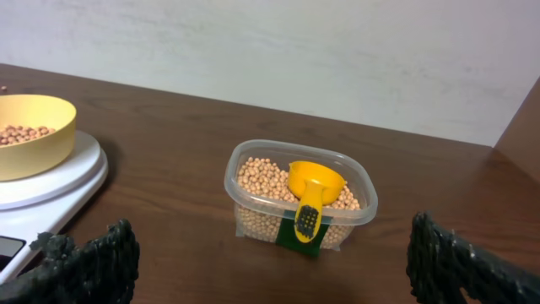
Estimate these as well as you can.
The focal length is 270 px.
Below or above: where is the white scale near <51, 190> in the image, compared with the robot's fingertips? above
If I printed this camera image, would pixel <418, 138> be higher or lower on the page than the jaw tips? higher
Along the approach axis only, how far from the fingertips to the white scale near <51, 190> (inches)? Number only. 6.0
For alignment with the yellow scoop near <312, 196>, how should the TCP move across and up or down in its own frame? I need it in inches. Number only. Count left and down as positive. -1.7, 3.2
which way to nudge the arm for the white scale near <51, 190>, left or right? left
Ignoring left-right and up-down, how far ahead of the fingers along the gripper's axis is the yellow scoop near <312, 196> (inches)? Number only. 6.1
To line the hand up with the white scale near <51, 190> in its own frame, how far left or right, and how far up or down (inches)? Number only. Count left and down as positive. 8.4, 3.0
